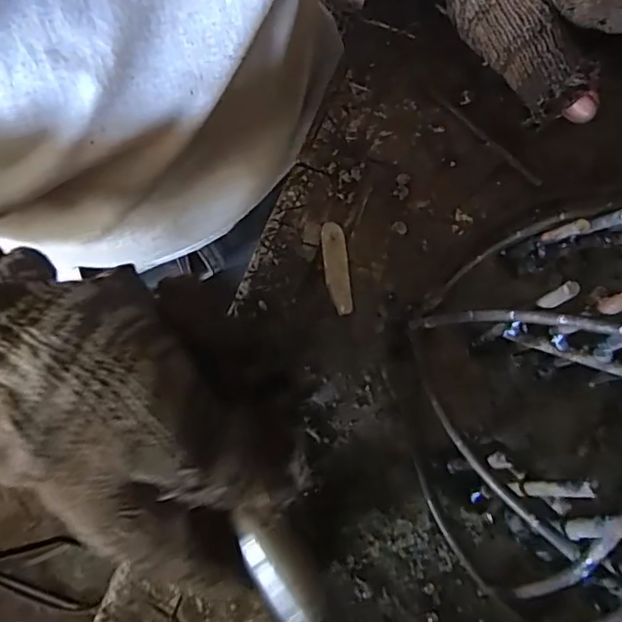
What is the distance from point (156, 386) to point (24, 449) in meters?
0.043

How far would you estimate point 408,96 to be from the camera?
309 millimetres

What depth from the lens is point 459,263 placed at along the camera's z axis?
0.946ft

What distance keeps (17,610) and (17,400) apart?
3.770 feet

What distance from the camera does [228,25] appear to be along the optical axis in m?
0.214

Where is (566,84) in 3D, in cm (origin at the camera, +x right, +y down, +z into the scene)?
(12.0, -10.7, 25.4)

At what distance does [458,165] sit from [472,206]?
2.5 centimetres

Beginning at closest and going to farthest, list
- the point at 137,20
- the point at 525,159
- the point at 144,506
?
the point at 144,506
the point at 137,20
the point at 525,159

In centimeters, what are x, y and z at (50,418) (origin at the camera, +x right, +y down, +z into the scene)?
(-7.8, 3.2, 17.8)

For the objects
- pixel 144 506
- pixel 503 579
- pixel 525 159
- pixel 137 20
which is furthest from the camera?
pixel 525 159

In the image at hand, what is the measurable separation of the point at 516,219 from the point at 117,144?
19.9 centimetres

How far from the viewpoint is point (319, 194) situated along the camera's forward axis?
0.298 metres

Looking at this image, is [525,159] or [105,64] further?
[525,159]

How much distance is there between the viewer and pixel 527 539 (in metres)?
0.264

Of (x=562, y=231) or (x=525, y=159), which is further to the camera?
(x=525, y=159)

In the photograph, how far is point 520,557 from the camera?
26.4cm

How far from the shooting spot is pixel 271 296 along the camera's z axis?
11.32 inches

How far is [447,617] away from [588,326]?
149 mm

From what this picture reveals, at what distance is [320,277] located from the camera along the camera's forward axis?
11.37 inches

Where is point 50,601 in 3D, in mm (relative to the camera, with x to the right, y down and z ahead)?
(-475, 528, 1106)

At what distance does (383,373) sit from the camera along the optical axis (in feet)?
0.923

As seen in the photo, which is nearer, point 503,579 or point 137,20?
point 137,20

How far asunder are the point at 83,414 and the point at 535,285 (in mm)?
221
